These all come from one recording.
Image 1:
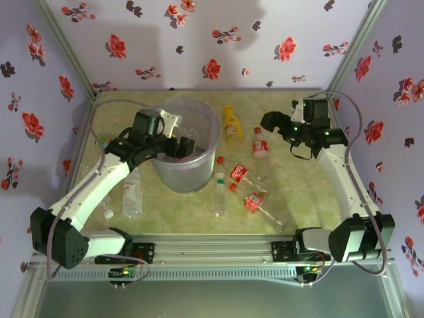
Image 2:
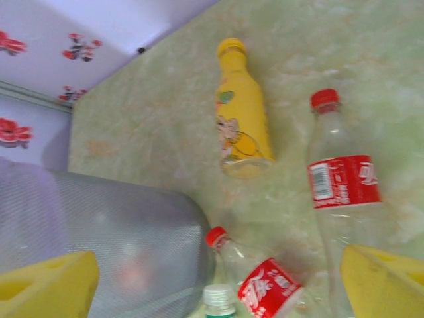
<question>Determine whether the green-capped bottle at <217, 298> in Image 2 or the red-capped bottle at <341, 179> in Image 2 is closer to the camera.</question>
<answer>The red-capped bottle</answer>
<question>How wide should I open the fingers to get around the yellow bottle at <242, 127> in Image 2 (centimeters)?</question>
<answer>6.2 cm</answer>
